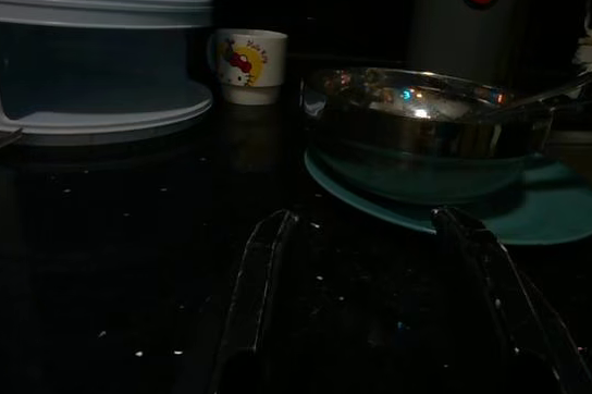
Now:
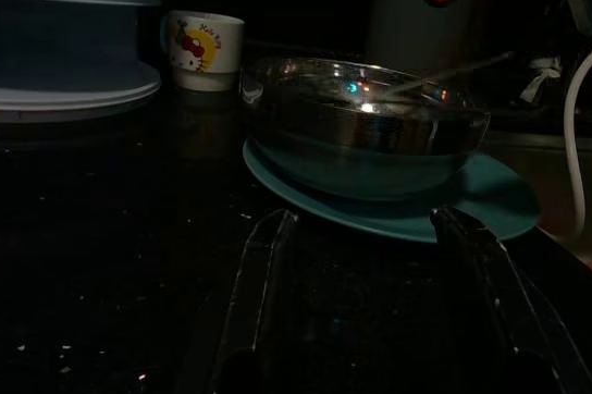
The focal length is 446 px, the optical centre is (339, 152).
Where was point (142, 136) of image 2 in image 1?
[202, 152]
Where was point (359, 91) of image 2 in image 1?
[412, 98]
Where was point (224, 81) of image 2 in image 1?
[271, 94]
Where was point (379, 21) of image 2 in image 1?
[420, 27]
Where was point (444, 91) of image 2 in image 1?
[500, 95]
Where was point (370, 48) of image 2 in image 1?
[413, 55]
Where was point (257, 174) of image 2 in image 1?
[319, 184]
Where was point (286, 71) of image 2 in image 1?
[343, 81]
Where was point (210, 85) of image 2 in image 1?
[258, 99]
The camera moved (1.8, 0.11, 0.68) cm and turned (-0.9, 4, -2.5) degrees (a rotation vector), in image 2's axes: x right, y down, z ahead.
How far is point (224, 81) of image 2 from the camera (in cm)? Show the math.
Match in image 1: (271, 94)
Lens distortion: small
Corrected for the turn = (271, 94) rotated by (0.9, -4, 2.5) degrees = (241, 82)
Shift in x = 241 - 224 = 17 px
Pixels from centre = 241 - 339 = -98 px
Depth = (focal length * move right - pixels from centre * move ahead) / shift = (446 * 1.8 - (-98) * 0.68) / 17 = (802.8 - (-66.64)) / 17 = 869.44 / 17 = 51.1 cm
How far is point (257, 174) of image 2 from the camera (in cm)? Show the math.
Match in image 1: (319, 184)
Lens distortion: small
Corrected for the turn = (319, 184) rotated by (0.9, -4, 2.5) degrees = (286, 176)
Shift in x = 286 - 257 = 29 px
Pixels from centre = 286 - 339 = -53 px
Depth = (focal length * move right - pixels from centre * move ahead) / shift = (446 * 1.8 - (-53) * 0.68) / 29 = (802.8 - (-36.04)) / 29 = 838.84 / 29 = 28.9 cm
